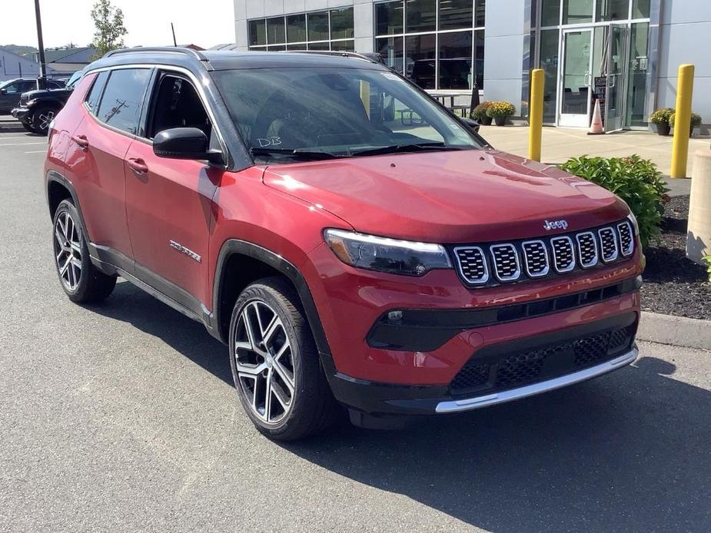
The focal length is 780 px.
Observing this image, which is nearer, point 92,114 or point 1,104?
point 92,114

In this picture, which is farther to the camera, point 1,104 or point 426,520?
point 1,104

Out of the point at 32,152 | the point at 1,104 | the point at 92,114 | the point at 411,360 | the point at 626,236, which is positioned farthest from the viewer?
the point at 1,104

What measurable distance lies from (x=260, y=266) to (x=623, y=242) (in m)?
1.79

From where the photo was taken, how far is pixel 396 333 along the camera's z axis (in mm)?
3156

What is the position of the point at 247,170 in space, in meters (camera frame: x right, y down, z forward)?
(-0.54, -0.49, 3.91)

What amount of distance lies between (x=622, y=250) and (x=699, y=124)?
15.2 m

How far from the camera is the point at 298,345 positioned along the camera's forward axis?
348cm

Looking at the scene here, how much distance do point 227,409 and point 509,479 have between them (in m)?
1.61

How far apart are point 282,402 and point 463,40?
22.1 metres

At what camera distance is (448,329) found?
3121 mm

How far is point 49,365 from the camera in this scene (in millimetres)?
4949

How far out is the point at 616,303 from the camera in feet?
11.8

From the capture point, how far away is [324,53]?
211 inches

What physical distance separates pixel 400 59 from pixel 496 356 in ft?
81.2

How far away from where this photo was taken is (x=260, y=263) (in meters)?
3.96

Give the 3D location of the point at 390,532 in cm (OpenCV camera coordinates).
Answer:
(14, 106, 310)

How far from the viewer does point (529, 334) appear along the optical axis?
128 inches

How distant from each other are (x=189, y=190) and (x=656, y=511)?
9.10ft

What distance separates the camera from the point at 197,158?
13.3 ft

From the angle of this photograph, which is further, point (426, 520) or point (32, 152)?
point (32, 152)

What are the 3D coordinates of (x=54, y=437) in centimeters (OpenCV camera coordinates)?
(-153, 87, 395)

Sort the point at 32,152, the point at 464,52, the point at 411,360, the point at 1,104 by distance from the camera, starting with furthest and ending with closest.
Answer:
1. the point at 1,104
2. the point at 464,52
3. the point at 32,152
4. the point at 411,360
